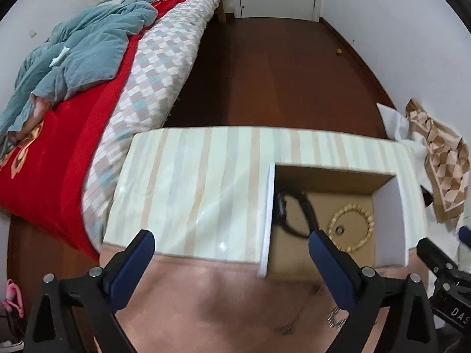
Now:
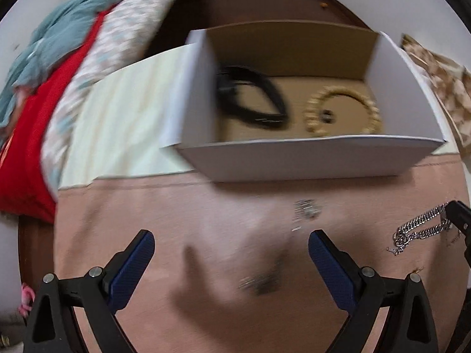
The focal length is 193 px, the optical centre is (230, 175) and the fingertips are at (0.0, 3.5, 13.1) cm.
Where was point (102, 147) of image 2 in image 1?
[157, 222]
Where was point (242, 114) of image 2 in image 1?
[286, 227]
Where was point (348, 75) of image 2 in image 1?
[361, 192]
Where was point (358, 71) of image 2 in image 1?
[368, 192]
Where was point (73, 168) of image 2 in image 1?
[121, 228]
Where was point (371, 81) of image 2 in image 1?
[375, 200]
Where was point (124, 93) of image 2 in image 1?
[175, 167]
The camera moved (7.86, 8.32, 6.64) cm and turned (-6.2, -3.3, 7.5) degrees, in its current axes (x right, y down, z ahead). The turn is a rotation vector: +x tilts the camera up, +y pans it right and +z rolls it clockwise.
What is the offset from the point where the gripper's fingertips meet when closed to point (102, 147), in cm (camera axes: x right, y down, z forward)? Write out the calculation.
In image 1: (157, 222)
Lens distortion: too large to triangulate
Depth ≈ 20.1 cm
Right of the camera ≈ -16.0 cm
Down from the camera ≈ -3.5 cm
Offset = (right, down, depth) - fingertips = (-16.0, -3.5, 20.1) - (0.0, 3.5, 13.1) = (-16.0, -7.0, 7.0) cm
Between the fingers? no
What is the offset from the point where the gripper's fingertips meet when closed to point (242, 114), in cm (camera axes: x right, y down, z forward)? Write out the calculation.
In image 1: (286, 227)
Lens distortion: too large to triangulate
Depth ≈ 15.8 cm
Right of the camera ≈ 1.0 cm
Down from the camera ≈ -5.2 cm
Offset = (right, down, depth) - fingertips = (1.0, -5.2, 15.8) - (0.0, 3.5, 13.1) = (1.0, -8.7, 2.7) cm
Between the fingers? no
